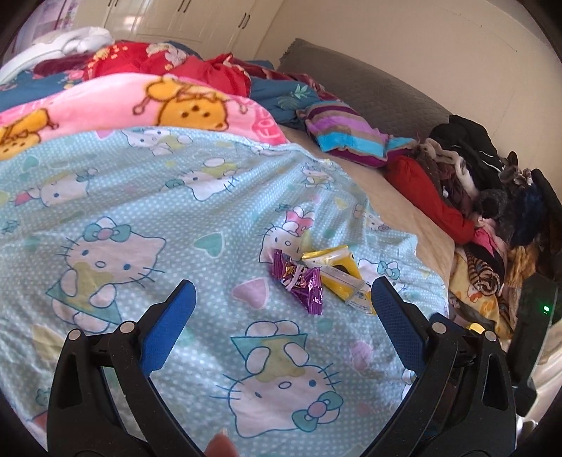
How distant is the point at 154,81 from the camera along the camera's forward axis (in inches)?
11.26

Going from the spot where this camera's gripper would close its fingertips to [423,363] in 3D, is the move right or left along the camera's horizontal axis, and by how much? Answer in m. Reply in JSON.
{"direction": "right", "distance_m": 0.053}

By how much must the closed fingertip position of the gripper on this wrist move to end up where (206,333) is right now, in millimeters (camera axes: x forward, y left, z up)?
(15, 57, -50)

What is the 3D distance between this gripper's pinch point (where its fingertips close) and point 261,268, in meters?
0.086

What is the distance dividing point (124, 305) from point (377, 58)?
7.037 ft

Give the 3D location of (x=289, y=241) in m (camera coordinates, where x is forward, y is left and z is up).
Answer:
(0.263, -0.011, -0.021)

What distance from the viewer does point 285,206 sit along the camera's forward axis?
0.309m

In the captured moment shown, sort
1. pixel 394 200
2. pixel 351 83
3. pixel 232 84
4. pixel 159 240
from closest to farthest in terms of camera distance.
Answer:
pixel 159 240, pixel 232 84, pixel 394 200, pixel 351 83

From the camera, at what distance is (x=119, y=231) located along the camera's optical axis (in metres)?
0.167

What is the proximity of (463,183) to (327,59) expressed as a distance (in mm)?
1523

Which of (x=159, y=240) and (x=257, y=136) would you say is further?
(x=257, y=136)

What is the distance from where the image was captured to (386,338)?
20.7cm

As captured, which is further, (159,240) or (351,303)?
(351,303)

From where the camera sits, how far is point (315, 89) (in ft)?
3.887

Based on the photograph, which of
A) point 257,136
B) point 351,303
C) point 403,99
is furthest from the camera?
point 403,99

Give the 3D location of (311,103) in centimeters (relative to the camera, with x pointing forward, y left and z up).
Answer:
(78.3, -12.5, 49.1)

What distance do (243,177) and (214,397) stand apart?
0.276 m

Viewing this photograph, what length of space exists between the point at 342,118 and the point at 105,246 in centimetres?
73.5

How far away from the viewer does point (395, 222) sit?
1.652ft

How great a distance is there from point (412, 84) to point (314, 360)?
1923mm

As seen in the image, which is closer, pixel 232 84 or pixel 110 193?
pixel 110 193

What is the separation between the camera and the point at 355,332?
20.0 cm

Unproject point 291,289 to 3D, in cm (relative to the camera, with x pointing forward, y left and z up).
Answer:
(20.2, -1.0, -6.3)

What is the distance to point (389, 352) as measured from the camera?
7.57 inches

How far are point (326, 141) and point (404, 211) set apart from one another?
0.330 meters

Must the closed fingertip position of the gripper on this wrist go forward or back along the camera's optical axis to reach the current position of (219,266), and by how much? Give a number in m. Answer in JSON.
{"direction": "forward", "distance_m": 0.063}

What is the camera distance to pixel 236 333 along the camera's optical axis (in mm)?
157
